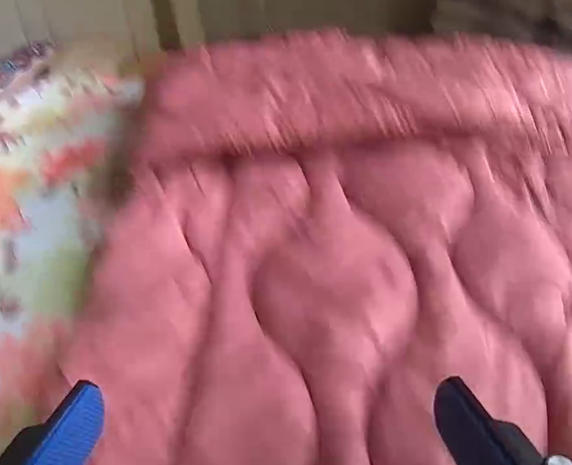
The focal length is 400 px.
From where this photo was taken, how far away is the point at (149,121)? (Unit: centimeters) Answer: roughly 25.2 centimeters
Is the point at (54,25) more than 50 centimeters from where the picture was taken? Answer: yep
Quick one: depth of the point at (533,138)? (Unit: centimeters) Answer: roughly 24.1 centimeters
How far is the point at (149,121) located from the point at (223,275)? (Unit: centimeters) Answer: roughly 13.0 centimeters
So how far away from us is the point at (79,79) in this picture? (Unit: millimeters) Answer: roughly 447 millimeters
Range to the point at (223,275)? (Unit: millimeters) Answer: roughly 188 millimeters
